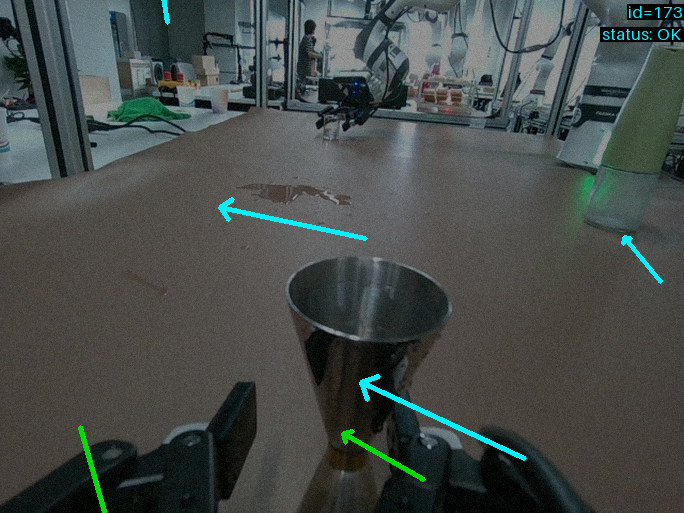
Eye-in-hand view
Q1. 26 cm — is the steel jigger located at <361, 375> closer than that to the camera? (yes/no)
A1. yes

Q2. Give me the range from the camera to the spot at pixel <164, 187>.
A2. 59.4 cm

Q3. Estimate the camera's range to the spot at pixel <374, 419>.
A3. 12.3 cm

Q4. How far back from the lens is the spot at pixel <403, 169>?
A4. 84.1 cm

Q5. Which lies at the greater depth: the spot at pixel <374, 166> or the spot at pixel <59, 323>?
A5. the spot at pixel <374, 166>

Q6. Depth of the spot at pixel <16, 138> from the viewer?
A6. 87.2 cm

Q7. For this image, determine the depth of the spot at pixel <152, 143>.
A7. 92.7 cm

